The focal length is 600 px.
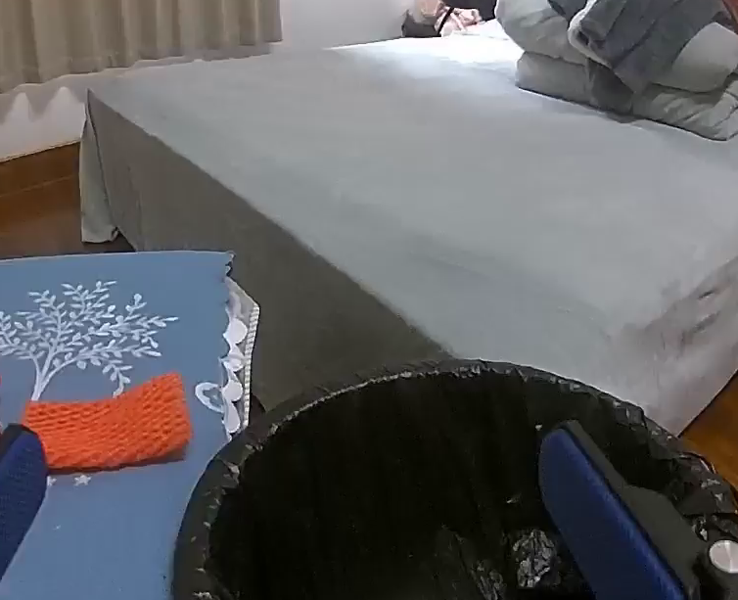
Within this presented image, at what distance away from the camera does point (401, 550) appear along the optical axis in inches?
17.42

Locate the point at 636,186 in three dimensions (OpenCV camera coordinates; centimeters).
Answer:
(47.2, -19.0, 96.0)

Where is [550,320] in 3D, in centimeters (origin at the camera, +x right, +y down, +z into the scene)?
(19.6, 2.3, 62.6)

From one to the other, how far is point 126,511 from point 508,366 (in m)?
0.29

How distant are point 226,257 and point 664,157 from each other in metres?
0.95

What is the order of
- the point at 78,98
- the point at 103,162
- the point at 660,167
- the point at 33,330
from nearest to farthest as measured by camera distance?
the point at 33,330
the point at 660,167
the point at 103,162
the point at 78,98

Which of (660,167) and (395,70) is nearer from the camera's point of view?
(660,167)

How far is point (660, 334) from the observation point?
693 millimetres

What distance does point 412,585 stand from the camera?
1.435 ft

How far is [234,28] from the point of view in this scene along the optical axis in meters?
2.27

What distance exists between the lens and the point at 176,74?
160.1 centimetres

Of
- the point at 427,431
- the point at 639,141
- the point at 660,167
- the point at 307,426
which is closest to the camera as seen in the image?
the point at 307,426

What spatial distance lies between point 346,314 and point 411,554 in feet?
1.26

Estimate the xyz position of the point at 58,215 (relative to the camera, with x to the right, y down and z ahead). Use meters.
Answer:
(-1.143, -0.305, 1.988)

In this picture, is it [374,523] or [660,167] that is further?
[660,167]

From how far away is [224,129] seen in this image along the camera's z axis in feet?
3.85

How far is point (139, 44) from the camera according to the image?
206.3 cm

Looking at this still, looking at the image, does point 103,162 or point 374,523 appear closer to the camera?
point 374,523

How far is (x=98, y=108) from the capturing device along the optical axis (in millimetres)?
1602

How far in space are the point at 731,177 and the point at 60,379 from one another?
1.21m

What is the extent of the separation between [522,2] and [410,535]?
5.167ft

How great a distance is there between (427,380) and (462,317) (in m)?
0.22

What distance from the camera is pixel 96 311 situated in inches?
20.97
